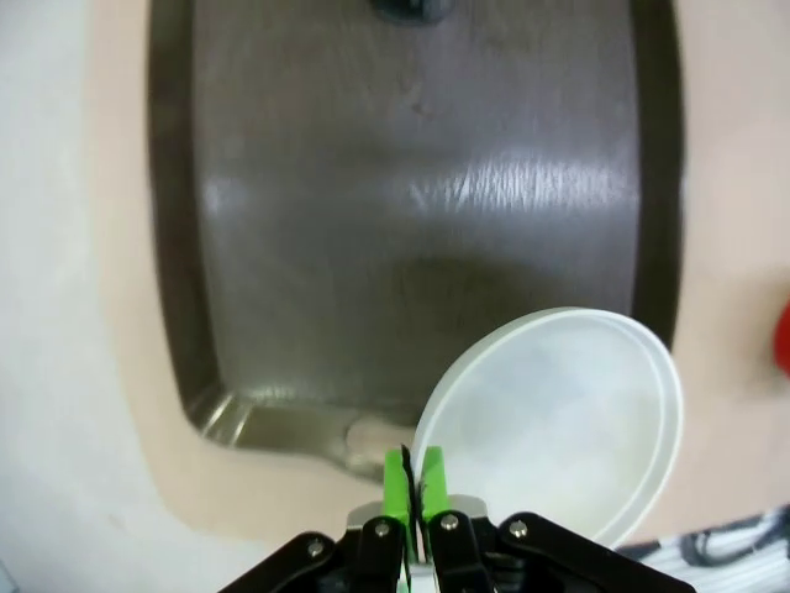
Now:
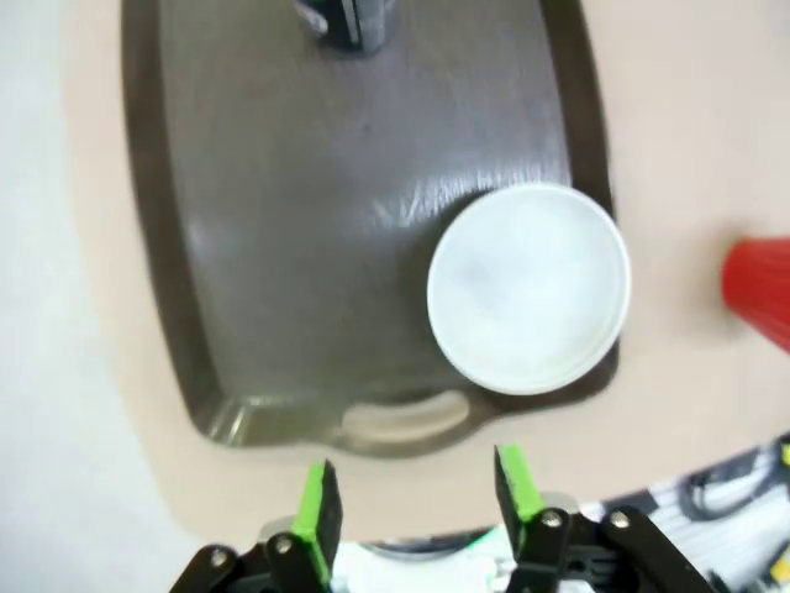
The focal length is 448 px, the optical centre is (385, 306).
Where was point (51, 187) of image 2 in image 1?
[60, 135]
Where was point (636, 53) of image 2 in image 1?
[722, 67]
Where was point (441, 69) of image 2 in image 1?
[509, 49]
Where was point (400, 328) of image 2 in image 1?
[426, 339]
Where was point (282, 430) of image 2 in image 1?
[279, 433]
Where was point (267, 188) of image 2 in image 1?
[292, 160]
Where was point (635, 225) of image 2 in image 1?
[700, 257]
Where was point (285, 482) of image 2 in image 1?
[277, 486]
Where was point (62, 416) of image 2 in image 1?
[50, 381]
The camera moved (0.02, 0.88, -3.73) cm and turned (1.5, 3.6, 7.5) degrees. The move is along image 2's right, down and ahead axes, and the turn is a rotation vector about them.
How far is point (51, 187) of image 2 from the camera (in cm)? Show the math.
Same point in image 1: (60, 135)
Lens distortion: too large to triangulate
Depth by eye ≈ 24.7 cm
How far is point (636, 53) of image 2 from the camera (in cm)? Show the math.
Same point in image 1: (722, 67)
Lens distortion: too large to triangulate
Depth by eye ≈ 25.5 cm
